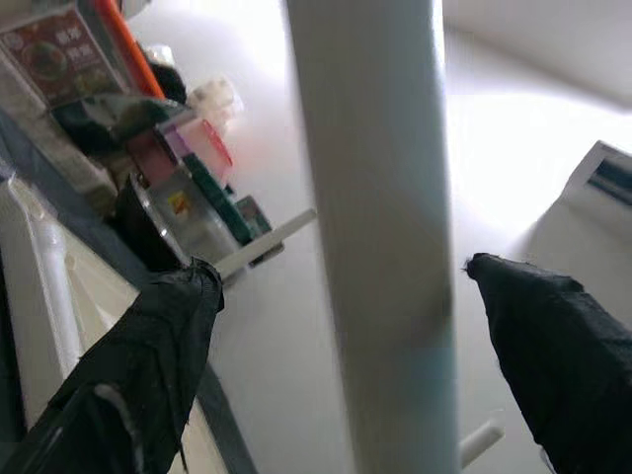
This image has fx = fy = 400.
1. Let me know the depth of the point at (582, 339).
2.6in
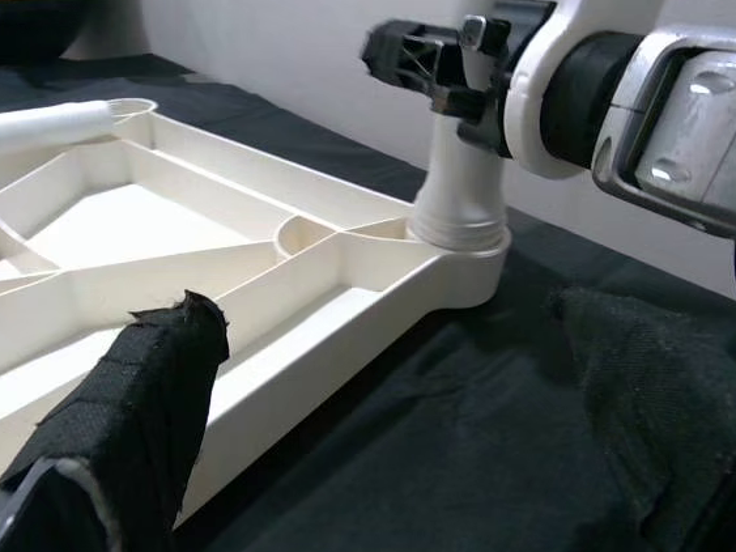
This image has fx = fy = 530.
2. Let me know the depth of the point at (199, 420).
3.4in
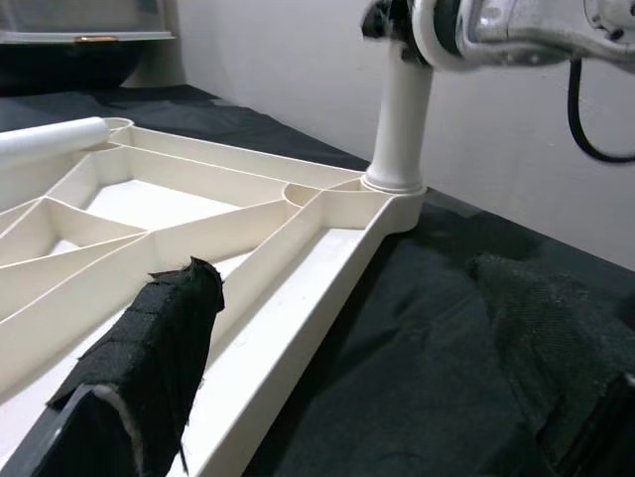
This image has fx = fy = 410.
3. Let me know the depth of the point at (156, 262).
10.3in
